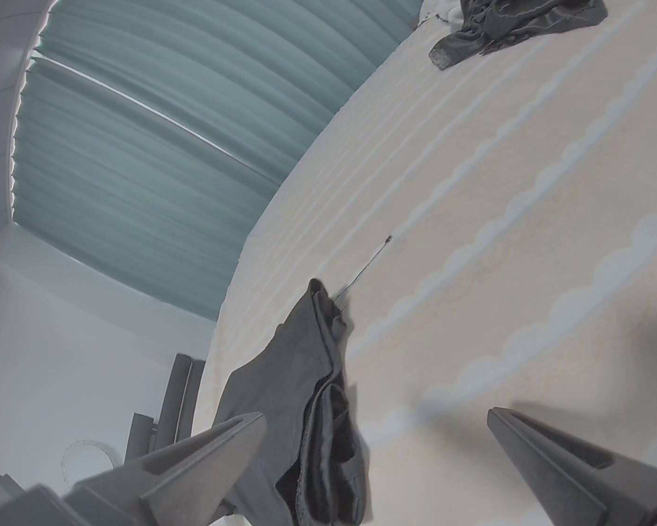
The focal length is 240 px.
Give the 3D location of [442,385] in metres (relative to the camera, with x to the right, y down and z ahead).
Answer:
(0.063, 0.068, 0.115)

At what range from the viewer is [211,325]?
2.450 meters

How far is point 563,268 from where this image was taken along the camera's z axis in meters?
0.087

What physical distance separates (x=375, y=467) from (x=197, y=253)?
2207 millimetres

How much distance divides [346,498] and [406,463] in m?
0.053

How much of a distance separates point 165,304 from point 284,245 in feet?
7.744

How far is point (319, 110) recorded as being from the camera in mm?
1465

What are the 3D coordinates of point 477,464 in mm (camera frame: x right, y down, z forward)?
(67, 94, 77)

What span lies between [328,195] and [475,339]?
41.6 centimetres

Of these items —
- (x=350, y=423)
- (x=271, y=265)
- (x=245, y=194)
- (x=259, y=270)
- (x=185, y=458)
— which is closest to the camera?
(x=185, y=458)

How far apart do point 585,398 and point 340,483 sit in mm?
154

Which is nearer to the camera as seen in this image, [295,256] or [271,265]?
[295,256]

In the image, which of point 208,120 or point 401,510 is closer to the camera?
point 401,510

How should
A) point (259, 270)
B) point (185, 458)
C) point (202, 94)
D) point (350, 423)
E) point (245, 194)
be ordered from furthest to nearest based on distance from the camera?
point (245, 194) > point (202, 94) > point (259, 270) > point (350, 423) > point (185, 458)

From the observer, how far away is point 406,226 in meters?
0.222

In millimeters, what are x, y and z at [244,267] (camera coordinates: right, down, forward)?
(-356, 16, 1028)

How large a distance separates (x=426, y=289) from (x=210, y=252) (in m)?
2.137

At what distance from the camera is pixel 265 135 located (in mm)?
1538

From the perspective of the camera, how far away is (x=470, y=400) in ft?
0.318

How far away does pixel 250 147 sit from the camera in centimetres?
157.6

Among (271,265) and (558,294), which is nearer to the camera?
(558,294)

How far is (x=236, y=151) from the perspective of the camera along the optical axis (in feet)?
5.196

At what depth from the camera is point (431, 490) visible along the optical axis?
0.282 ft
